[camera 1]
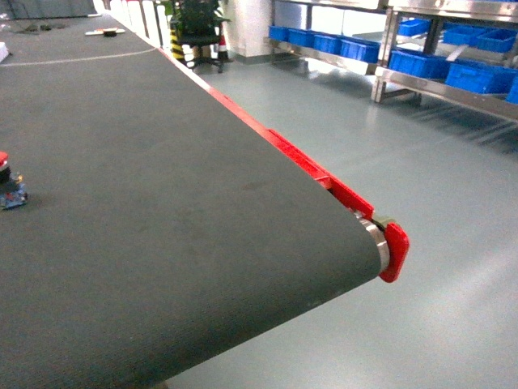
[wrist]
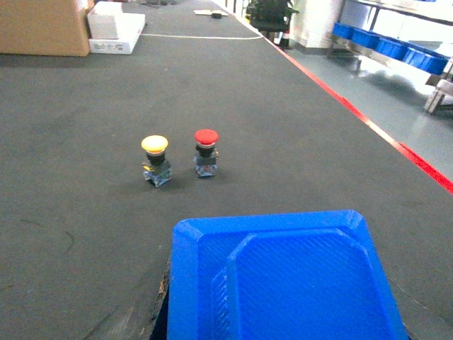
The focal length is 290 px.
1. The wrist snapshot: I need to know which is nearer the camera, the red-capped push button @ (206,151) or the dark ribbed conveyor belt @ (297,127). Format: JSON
{"estimate": "red-capped push button"}
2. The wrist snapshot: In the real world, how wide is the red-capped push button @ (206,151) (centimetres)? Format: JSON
{"estimate_cm": 3.7}
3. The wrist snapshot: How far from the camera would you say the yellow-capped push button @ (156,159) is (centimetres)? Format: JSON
{"estimate_cm": 44.2}
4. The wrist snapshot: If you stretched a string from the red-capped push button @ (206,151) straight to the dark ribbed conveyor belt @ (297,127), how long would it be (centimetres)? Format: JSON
{"estimate_cm": 31.2}
